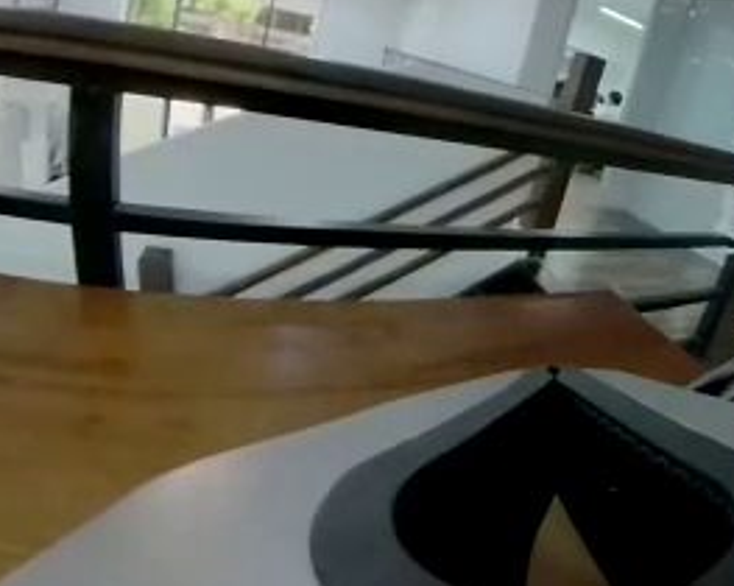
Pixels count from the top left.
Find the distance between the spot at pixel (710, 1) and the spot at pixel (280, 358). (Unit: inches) It's about 171.8 in.
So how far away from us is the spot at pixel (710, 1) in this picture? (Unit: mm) Around 2267 mm.
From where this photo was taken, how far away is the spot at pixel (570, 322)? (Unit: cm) It's 60.2 cm away.
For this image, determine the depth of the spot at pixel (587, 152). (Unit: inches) It's 24.5 in away.
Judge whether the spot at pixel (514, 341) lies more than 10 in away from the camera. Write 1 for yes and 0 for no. 1
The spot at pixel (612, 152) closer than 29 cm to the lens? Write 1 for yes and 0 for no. 0
